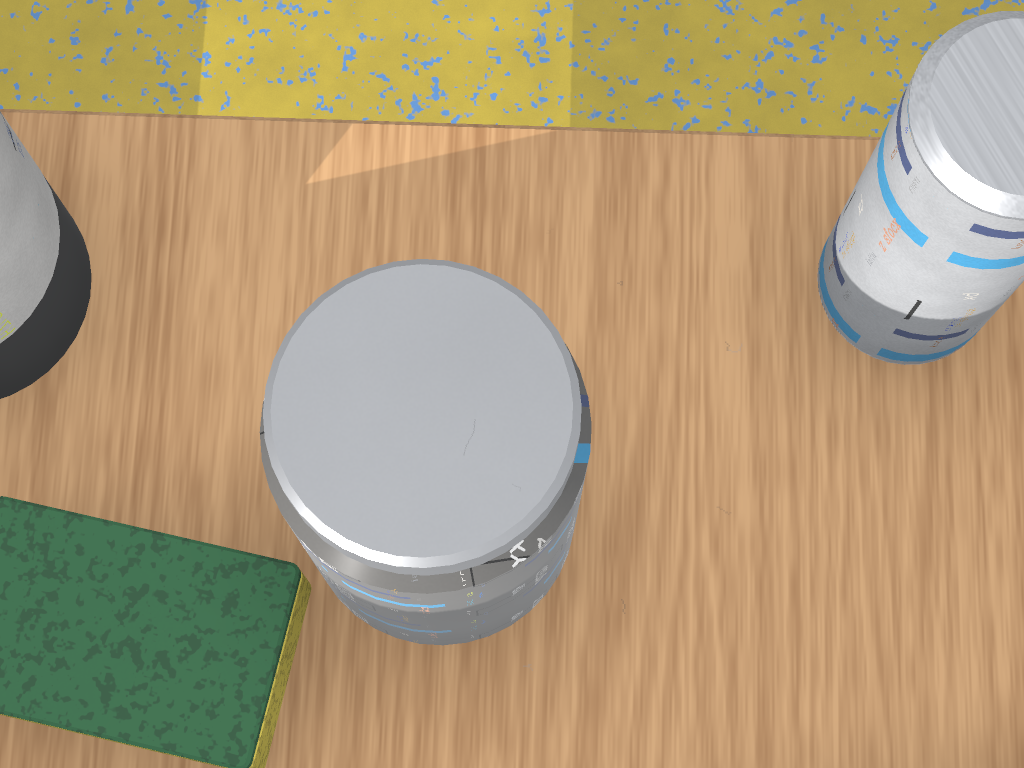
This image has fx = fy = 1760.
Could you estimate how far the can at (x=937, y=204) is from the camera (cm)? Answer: 42.0 centimeters
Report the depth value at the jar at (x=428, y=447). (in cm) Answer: 39.4 centimeters
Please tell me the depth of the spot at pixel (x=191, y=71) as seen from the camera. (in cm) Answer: 127.3 centimeters
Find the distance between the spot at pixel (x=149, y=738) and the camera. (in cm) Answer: 47.1 centimeters
